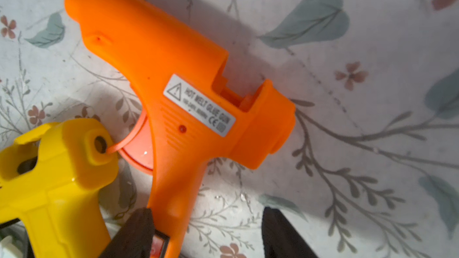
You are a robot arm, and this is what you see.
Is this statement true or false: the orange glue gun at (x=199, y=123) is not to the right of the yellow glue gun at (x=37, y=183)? False
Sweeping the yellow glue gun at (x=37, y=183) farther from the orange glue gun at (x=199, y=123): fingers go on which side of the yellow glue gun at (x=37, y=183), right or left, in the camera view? Right
